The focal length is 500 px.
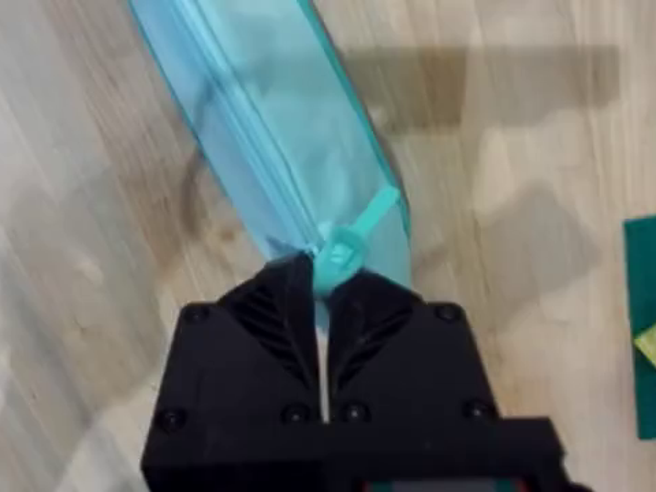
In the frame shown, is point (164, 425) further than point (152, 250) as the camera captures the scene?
No

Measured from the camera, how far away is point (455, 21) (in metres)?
0.265

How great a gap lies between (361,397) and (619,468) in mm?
317

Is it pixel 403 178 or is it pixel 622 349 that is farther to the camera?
pixel 622 349

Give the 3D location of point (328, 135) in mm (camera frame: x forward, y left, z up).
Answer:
(232, 0, 51)

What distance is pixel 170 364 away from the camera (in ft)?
0.476

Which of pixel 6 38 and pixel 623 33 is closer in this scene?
pixel 623 33

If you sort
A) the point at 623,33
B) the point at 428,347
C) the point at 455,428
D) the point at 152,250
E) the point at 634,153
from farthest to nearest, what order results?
the point at 152,250 > the point at 634,153 > the point at 623,33 > the point at 428,347 > the point at 455,428

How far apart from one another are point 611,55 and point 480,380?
217 millimetres

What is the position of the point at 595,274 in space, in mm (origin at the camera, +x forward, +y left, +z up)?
(307, -162, -17)

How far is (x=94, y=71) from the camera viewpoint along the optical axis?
0.286 m

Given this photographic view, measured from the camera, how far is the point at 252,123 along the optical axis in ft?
0.671

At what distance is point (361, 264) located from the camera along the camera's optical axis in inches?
7.57

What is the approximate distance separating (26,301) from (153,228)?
4.40 inches

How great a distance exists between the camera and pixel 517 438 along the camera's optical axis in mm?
109

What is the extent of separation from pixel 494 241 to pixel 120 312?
0.249 metres

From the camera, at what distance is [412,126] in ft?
0.934

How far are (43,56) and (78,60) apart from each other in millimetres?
21

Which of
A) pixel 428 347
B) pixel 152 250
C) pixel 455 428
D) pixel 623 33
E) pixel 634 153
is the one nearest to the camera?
pixel 455 428

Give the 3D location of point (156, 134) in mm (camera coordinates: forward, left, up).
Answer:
(297, 103, 67)

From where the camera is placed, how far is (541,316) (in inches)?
12.58

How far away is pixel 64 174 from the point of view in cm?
30.9
